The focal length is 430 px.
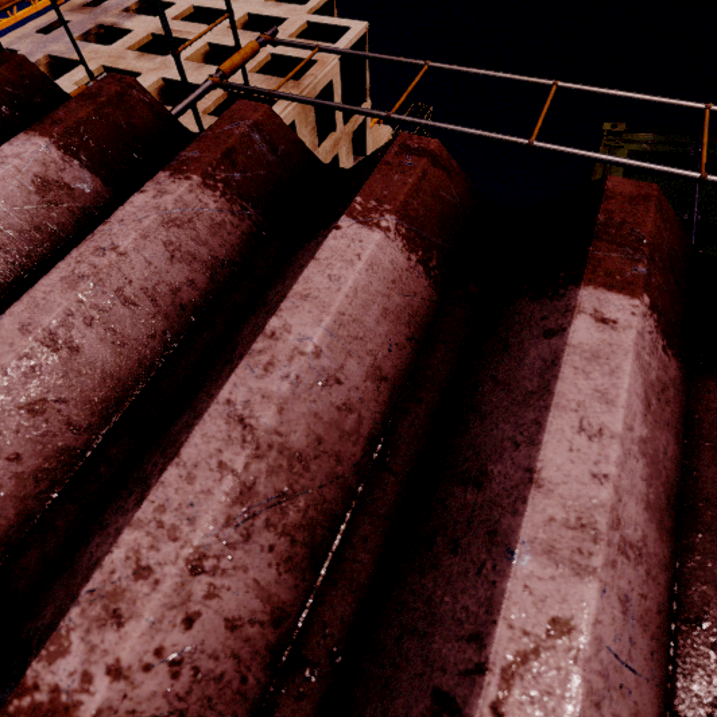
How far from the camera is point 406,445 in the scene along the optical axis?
812 mm

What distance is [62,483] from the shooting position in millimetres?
788

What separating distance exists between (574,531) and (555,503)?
0.13 ft

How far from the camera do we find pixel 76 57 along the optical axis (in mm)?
22510

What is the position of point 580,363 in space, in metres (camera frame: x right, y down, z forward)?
(0.37, 0.01, 0.73)

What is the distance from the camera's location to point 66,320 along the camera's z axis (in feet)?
2.73

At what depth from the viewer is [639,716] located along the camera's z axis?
0.57 metres

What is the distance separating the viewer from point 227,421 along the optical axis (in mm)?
692

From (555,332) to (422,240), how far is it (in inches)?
14.3

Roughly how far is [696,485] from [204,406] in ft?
2.79

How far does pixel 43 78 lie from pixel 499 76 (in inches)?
75.2

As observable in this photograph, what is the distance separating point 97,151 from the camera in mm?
1223

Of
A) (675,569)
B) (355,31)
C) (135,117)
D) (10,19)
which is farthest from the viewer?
(355,31)

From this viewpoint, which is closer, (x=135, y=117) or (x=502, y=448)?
(x=502, y=448)

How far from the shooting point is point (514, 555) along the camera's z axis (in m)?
0.58

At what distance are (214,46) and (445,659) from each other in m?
29.4

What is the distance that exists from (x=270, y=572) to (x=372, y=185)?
32.2 inches

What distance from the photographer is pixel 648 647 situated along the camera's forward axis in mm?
607

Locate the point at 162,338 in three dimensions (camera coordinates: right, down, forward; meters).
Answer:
(-0.43, -0.04, 0.93)

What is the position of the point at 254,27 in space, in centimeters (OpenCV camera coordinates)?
(-643, -2030, 2576)

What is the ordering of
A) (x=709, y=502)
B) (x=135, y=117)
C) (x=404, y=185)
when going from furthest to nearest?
(x=135, y=117) > (x=404, y=185) > (x=709, y=502)

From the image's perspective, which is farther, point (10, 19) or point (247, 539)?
point (10, 19)

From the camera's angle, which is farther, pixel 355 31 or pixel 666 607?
pixel 355 31
